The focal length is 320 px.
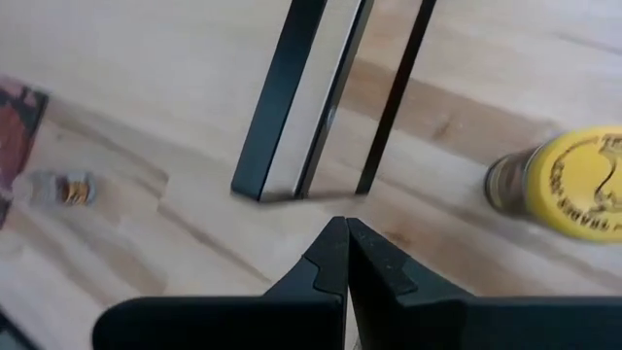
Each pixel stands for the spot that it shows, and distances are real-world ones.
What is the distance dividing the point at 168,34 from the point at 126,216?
0.664 feet

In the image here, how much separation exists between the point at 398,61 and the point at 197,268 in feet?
0.886

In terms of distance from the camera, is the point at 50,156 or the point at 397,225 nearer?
the point at 397,225

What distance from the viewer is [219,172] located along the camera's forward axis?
30.9 centimetres

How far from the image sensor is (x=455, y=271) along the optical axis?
0.240 meters

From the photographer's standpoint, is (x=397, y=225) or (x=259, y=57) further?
(x=259, y=57)

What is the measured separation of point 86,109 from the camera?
370 millimetres

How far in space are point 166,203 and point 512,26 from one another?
348 mm

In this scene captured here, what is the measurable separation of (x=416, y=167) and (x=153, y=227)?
10.78 inches

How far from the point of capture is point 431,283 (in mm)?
62

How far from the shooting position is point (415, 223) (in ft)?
0.823

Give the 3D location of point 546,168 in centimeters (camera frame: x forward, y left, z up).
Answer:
(13.3, -9.7, 0.3)

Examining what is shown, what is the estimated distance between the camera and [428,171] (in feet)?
0.817

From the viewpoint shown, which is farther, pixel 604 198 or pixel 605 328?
pixel 604 198

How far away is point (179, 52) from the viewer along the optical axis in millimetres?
328

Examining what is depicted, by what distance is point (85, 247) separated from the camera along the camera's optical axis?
0.363 meters

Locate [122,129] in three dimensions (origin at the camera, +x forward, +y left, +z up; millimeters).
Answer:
(351, 219, 53)

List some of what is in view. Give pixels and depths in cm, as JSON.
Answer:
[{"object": "yellow-lidded jar", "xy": [569, 190], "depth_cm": 12.9}]
